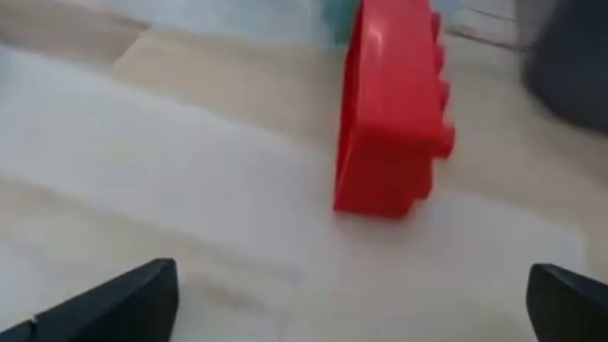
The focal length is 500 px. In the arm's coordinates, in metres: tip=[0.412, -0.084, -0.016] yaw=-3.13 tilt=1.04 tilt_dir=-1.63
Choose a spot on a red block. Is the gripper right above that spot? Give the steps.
Red block: pixel (392, 95)
Spot straight below the gripper: (355, 288)
Error right in the picture ~ 0.004 m
Error up in the picture ~ 0.033 m
Picture right, in the arm's axes = (cos(yaw), sin(yaw)) = (cos(-3.13), sin(-3.13)) = (-1.000, -0.012)
Picture up, in the arm's axes = (-sin(yaw), cos(yaw)) = (0.012, -1.000)
Move = error right * picture right + error up * picture up = 0.004 * (-1.000, -0.012) + 0.033 * (0.012, -1.000) = (-0.004, -0.033) m
Goal = tip + move = (0.412, -0.084) + (-0.004, -0.033) = (0.408, -0.117) m
Length of the move = sqrt((-0.004)**2 + (-0.033)**2) = 0.033 m
Lined up (within 0.02 m)? 0.033 >= 0.02, so no
